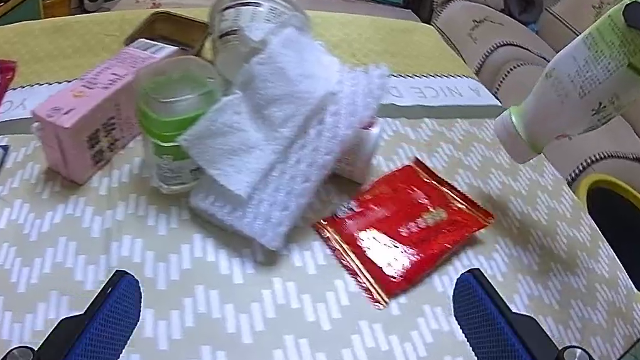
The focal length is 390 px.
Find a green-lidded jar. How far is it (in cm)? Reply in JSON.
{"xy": [174, 121], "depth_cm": 20.7}
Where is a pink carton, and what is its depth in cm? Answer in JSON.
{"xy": [102, 118], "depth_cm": 22.8}
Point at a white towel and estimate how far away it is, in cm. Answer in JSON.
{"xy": [286, 137], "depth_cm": 19.7}
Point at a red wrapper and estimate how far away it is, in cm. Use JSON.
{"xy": [406, 231], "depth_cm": 24.1}
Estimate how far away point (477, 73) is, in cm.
154.8
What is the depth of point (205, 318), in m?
0.184
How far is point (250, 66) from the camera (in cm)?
23.4
